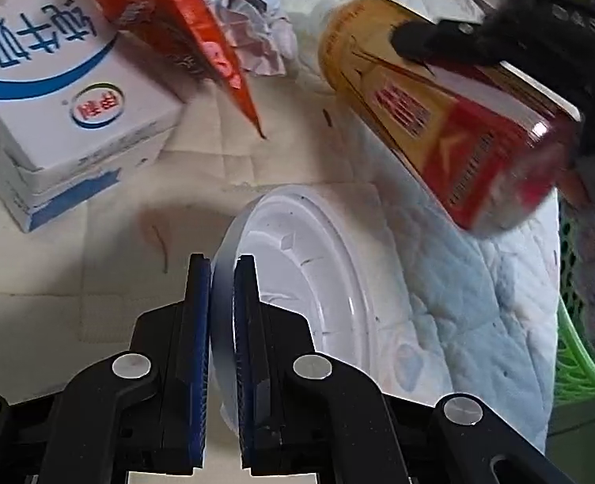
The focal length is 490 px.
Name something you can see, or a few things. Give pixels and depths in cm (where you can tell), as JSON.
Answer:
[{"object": "green basket", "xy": [583, 348]}, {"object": "orange snack wrapper", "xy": [172, 15], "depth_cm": 13.6}, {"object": "white plastic lid", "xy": [298, 268], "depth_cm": 17.1}]

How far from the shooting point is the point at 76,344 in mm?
146

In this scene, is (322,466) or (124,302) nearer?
(322,466)

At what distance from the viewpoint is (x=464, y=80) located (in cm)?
18.9

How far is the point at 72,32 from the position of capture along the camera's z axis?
148 mm

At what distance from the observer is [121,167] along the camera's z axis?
0.549 feet

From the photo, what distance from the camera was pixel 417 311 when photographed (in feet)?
0.776

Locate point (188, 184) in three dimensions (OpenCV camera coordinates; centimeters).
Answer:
(-4.5, -2.3, 19.9)

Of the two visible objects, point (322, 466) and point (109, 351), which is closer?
point (322, 466)

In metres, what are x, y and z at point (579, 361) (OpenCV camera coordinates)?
(0.257, 0.119, 0.383)

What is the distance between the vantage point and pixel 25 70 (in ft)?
0.433

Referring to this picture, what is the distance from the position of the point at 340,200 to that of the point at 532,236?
7.07 inches

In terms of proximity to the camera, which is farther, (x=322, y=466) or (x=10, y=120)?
(x=10, y=120)

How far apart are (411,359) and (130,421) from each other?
16.9cm

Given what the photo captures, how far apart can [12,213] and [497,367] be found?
24.5cm

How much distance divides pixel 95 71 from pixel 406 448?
0.474 feet

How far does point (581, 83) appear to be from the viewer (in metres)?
0.164

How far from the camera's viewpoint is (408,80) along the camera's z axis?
0.666ft
